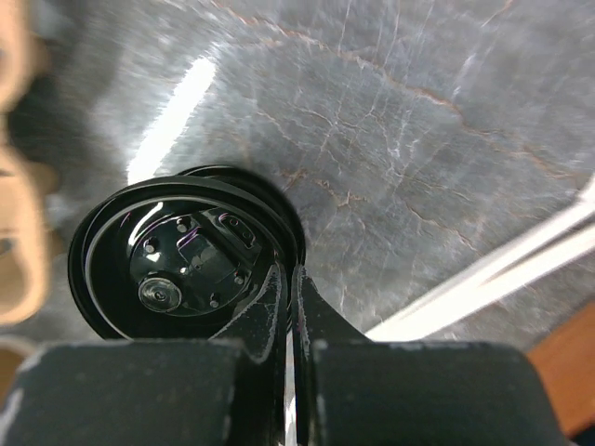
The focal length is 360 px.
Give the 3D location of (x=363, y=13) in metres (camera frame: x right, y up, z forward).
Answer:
(0.032, 0.101, 0.173)

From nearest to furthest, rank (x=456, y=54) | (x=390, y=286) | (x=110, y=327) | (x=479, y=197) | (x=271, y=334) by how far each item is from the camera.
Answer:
(x=271, y=334), (x=110, y=327), (x=456, y=54), (x=479, y=197), (x=390, y=286)

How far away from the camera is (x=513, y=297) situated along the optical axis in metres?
0.214

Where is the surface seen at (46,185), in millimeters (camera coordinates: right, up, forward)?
(-144, 22, 208)

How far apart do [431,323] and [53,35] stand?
265 millimetres

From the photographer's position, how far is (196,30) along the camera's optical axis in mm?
181

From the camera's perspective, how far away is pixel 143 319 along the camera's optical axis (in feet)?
0.506

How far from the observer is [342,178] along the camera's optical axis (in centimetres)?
20.0

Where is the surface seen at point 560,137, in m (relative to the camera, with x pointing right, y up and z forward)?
(0.135, 0.044, 0.184)

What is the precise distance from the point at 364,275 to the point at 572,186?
0.120 metres

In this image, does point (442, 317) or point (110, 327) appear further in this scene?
point (442, 317)

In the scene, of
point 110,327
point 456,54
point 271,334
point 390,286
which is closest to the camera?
point 271,334

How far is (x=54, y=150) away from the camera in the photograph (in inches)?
8.18

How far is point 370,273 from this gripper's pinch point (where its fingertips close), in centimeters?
8.2

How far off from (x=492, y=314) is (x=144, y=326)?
0.637 ft

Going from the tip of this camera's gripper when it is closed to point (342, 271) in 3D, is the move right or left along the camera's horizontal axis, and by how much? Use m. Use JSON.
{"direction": "right", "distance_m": 0.030}

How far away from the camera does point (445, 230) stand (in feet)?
0.669

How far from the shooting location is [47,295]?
240 millimetres

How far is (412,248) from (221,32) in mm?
154

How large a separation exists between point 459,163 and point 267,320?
0.150 metres

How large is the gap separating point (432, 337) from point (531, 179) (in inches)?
4.25

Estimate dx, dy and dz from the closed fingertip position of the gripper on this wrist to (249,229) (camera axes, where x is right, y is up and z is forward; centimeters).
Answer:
(-1.7, 1.8, 0.2)

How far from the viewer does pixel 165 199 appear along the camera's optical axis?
0.131 m

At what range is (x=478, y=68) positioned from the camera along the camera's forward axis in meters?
0.177

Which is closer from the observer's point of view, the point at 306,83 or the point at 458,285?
the point at 306,83

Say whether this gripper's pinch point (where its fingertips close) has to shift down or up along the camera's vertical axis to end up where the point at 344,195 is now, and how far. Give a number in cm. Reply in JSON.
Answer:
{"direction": "up", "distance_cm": 3.6}
